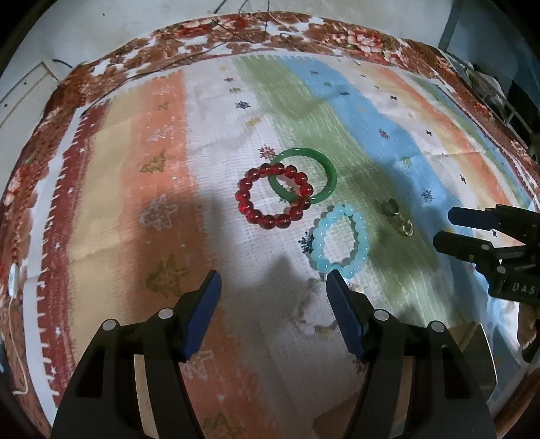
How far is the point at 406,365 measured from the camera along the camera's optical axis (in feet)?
0.42

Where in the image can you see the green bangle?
(332,178)

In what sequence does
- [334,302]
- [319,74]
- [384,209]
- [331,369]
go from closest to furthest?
[334,302] < [331,369] < [384,209] < [319,74]

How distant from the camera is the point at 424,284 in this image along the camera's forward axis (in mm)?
168

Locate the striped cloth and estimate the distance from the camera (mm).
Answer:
(141, 188), 197 mm

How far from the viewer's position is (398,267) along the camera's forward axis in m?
0.18

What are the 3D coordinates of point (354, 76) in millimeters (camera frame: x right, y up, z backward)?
(200, 361, -386)

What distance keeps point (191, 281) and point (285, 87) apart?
1.133ft

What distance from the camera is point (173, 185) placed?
0.20 m

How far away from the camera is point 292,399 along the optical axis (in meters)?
0.12

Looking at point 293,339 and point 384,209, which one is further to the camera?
point 384,209

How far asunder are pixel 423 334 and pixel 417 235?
0.17 metres

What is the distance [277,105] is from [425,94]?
22.31 inches

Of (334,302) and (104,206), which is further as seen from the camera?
(104,206)

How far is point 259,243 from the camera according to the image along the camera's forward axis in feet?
0.59

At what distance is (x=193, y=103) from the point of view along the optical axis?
0.28 metres

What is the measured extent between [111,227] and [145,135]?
0.481 feet

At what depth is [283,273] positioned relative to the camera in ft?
0.56

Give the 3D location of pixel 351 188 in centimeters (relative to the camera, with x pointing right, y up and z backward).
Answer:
(8.7, 3.9, -21.8)
